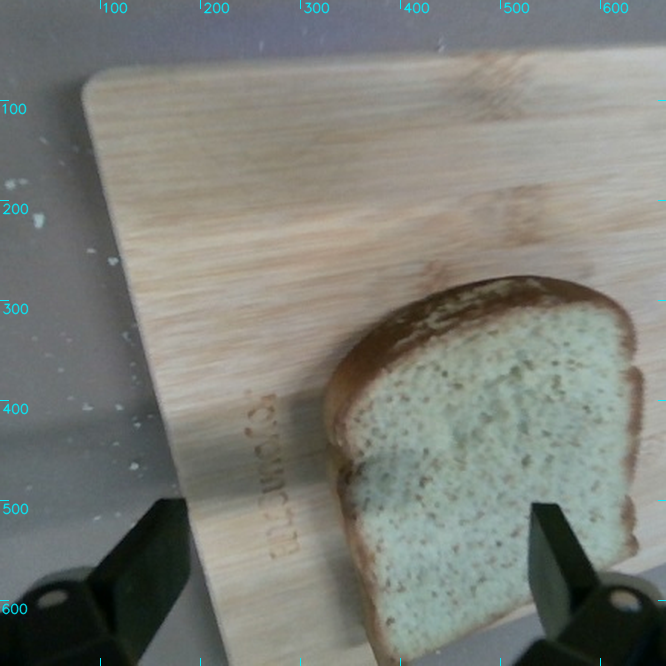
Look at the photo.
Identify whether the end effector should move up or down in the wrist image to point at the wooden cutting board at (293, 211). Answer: up
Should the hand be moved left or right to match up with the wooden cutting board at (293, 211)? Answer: left
